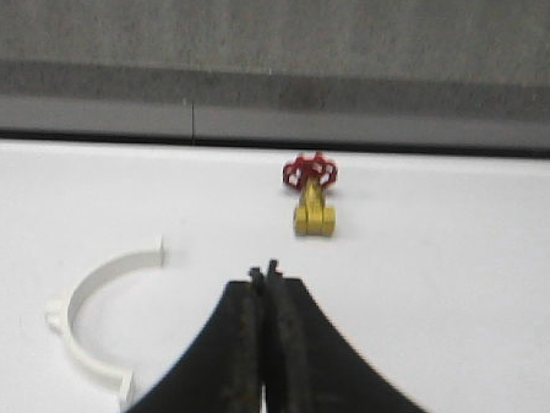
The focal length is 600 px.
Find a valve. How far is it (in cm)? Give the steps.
Position in the image: (306, 174)
Edge pixels: (307, 235), (311, 157)
Apparent span = √((311 − 307)² + (235 − 157)²) = 78 px
Physical span ≈ 7.0 cm
Depth = focal length × physical span ÷ apparent span = 600 × 7.0 ÷ 78 = 53.8 cm
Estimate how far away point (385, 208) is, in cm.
55.5
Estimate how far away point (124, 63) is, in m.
0.56
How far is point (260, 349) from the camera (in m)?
0.10
